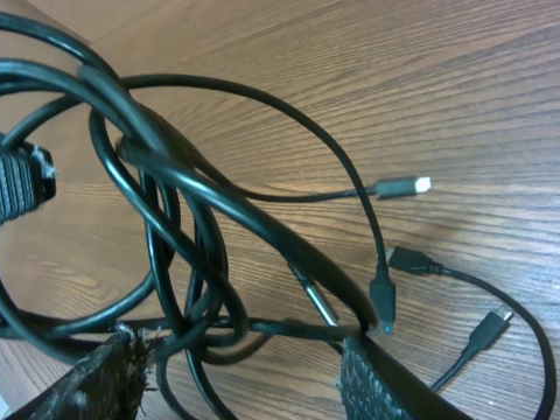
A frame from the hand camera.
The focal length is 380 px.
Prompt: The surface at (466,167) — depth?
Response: 29.3 cm

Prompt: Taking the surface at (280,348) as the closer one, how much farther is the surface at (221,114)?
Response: 15.2 cm

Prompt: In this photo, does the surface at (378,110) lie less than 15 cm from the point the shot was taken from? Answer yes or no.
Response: no

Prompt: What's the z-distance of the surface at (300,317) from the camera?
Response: 33.9 cm

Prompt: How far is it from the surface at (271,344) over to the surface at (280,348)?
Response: 1.1 cm

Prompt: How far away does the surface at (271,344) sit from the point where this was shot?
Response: 34.9 cm

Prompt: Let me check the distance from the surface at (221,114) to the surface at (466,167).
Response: 31.0 cm

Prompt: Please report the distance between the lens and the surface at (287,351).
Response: 33.7 cm

